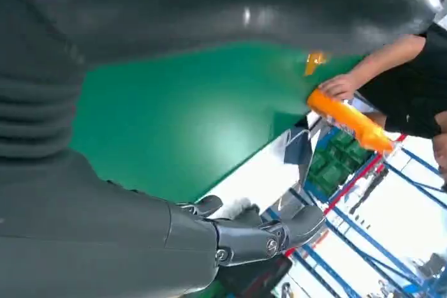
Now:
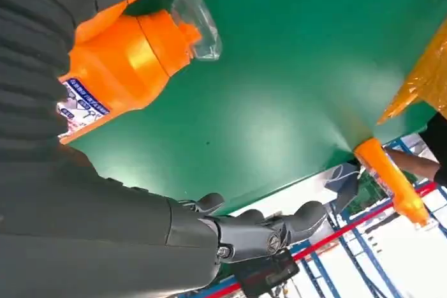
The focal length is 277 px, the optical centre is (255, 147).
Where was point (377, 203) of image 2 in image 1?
[348, 178]
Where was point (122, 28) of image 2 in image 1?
out of view
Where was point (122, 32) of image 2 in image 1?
out of view
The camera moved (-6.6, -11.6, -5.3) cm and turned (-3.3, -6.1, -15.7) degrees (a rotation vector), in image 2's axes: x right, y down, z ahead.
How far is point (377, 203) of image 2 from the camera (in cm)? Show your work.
Same point in image 1: (348, 178)
Lens distortion: small
Corrected for the turn = (348, 178) rotated by (3.3, 6.1, 15.7) degrees = (371, 192)
Shift in y = 192 - 203 = -11 px
Pixels from centre = 192 - 147 = 45 px
Depth = (focal length · move down - pixels from centre · move ahead) / shift = (277 · (-11.6) - 45 · (-5.3)) / (-11) = (-3213.2 - (-238.5)) / (-11) = -2974.7 / (-11) = 270.4 cm
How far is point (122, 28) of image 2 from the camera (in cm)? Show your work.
Same point in image 1: out of view, so can't triangulate
Estimated depth ≈ 19.2 cm
